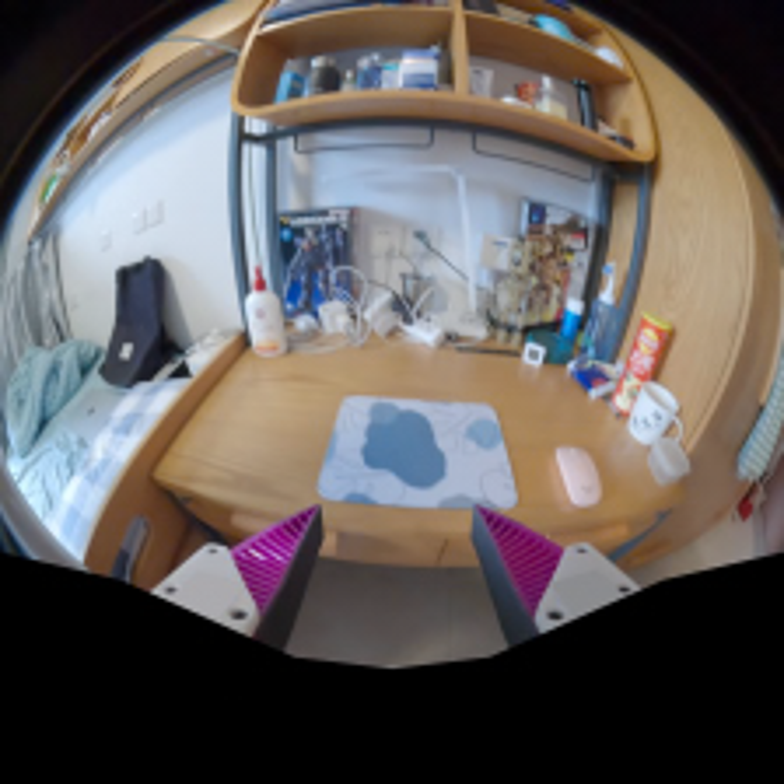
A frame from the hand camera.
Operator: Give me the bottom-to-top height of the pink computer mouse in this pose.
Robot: approx. 2.3 centimetres
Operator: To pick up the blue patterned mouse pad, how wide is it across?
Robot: approx. 25.8 centimetres
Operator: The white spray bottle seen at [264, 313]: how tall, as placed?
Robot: approx. 17.3 centimetres
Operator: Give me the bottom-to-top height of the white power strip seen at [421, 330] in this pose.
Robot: approx. 4.6 centimetres
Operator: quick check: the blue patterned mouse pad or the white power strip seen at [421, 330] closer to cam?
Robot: the blue patterned mouse pad
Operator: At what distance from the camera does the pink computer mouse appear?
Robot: approx. 37.3 centimetres
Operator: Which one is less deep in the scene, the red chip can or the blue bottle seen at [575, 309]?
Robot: the red chip can
